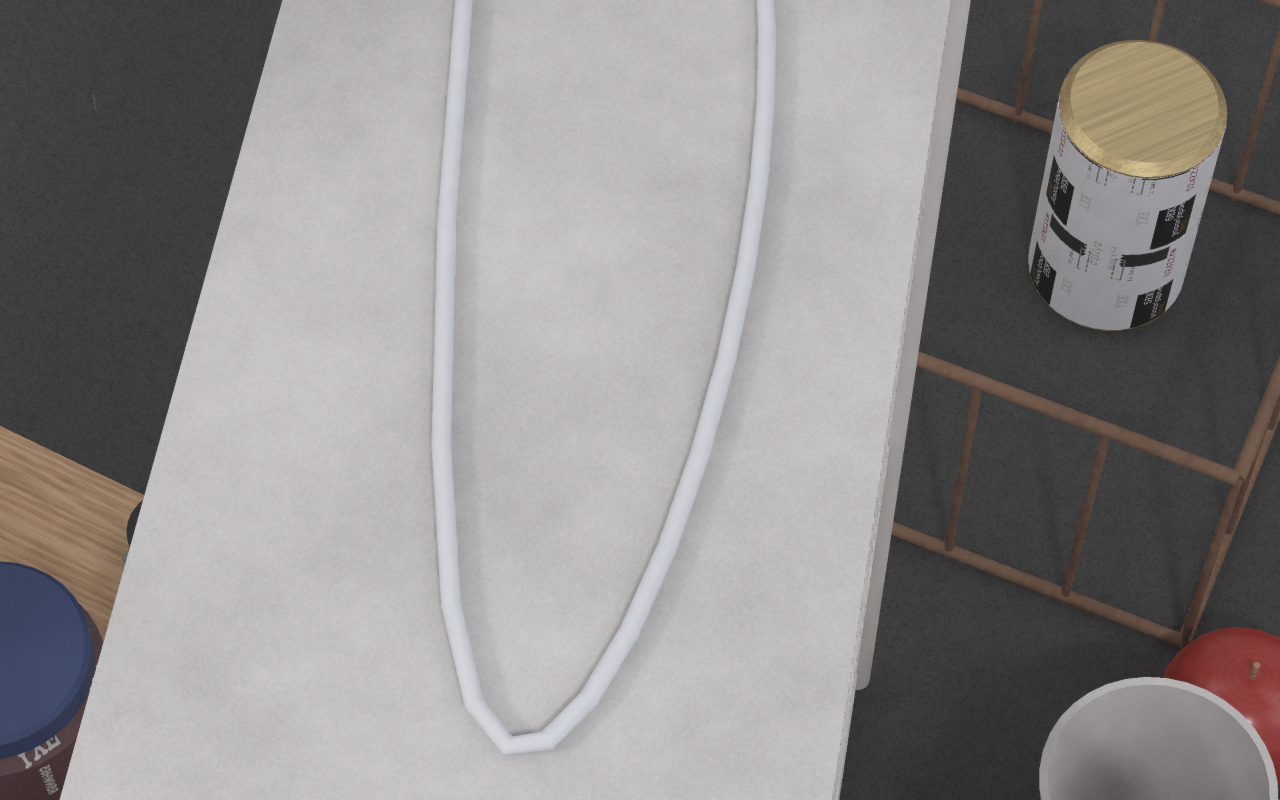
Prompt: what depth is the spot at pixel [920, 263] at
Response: 3.3 feet

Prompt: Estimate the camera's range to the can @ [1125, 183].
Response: 4.2 feet

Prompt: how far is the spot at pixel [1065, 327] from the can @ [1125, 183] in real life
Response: 0.4 feet

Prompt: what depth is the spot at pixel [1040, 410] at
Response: 3.9 feet

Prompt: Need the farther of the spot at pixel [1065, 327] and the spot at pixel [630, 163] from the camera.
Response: the spot at pixel [1065, 327]

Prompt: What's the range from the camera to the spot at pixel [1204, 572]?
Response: 4.1 feet

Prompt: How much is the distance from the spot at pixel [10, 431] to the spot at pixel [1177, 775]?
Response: 1.6 feet

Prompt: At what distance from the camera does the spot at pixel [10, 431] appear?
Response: 4.4 feet

